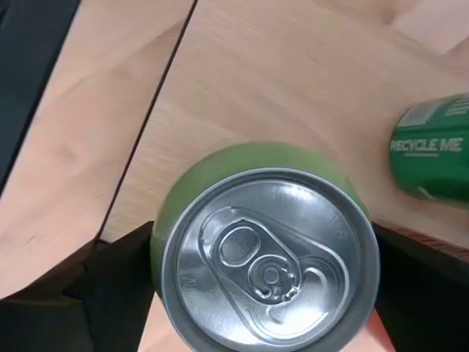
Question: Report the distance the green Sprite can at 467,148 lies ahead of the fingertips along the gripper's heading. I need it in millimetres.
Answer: 46 millimetres

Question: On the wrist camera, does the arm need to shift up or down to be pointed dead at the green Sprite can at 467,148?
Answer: up

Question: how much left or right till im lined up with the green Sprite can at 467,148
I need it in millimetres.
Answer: right 99 millimetres

